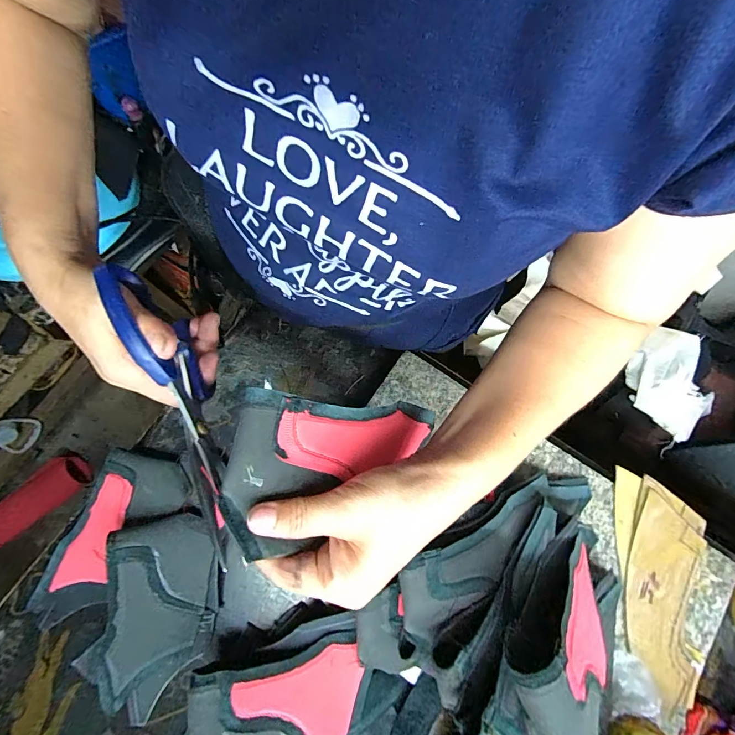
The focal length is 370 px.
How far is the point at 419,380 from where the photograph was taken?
42.3 centimetres

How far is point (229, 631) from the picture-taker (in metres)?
0.375

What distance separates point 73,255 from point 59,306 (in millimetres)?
35

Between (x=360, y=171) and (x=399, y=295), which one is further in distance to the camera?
(x=399, y=295)

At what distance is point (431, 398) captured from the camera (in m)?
0.418

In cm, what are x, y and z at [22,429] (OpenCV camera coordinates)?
(-84.1, 15.0, 90.6)

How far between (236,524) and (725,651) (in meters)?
0.508

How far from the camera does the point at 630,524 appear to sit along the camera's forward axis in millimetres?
381

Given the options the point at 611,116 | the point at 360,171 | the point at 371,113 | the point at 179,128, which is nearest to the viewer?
the point at 611,116

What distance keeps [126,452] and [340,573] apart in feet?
1.006

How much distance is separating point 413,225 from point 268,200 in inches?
3.57

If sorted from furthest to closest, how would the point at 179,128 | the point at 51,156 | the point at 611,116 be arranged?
the point at 51,156 → the point at 179,128 → the point at 611,116

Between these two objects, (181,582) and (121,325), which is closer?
(121,325)

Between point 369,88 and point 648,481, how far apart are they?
444 millimetres

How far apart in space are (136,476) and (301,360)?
0.688 feet

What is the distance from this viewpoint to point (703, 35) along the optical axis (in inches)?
4.64

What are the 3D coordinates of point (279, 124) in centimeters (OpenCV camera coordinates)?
(-4.4, -12.2, 18.6)

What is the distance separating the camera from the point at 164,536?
1.171 ft

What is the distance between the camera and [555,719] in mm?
220

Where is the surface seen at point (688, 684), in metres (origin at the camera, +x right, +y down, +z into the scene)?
(0.300, 0.296, 0.348)

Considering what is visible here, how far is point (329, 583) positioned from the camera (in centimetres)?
19.2

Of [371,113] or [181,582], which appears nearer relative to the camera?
[371,113]

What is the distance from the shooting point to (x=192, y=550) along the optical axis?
1.191ft
